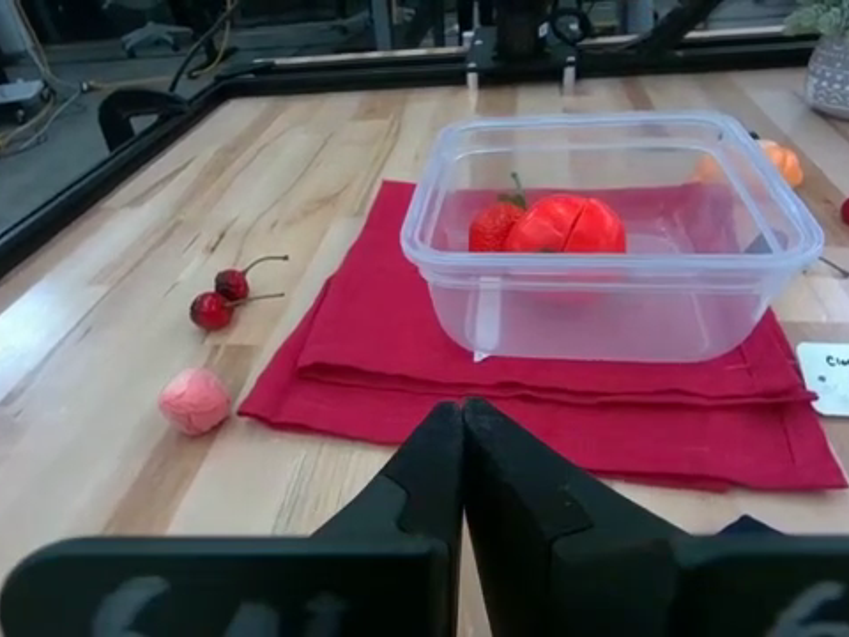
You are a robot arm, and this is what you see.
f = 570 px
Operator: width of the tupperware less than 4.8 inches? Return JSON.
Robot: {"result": false}
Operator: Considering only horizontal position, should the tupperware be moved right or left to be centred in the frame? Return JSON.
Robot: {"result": "left"}
